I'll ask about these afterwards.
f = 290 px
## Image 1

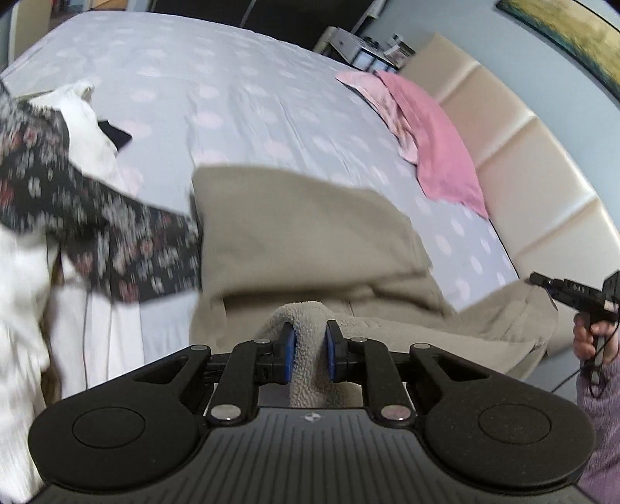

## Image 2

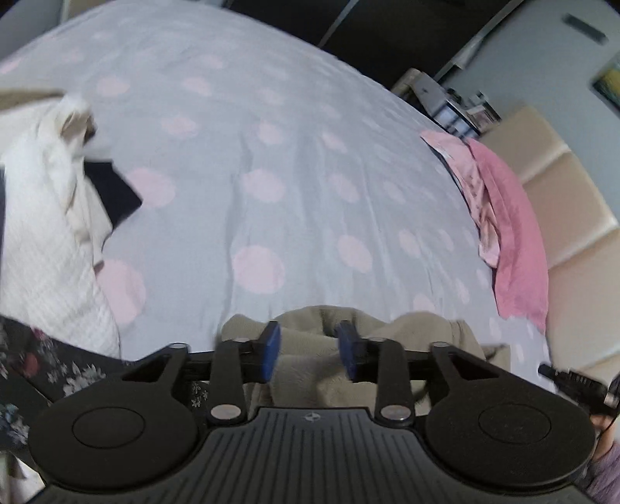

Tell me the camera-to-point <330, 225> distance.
Approximately 47.8 centimeters
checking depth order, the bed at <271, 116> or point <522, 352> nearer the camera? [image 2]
The bed at <271, 116>
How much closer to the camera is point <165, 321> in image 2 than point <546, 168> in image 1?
61.2 centimeters
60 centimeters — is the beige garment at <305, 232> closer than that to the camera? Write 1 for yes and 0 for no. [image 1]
1
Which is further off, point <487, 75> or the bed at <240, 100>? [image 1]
Point <487, 75>
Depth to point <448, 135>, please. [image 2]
Approximately 102.5 centimeters
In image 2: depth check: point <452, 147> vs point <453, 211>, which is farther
Point <452, 147>
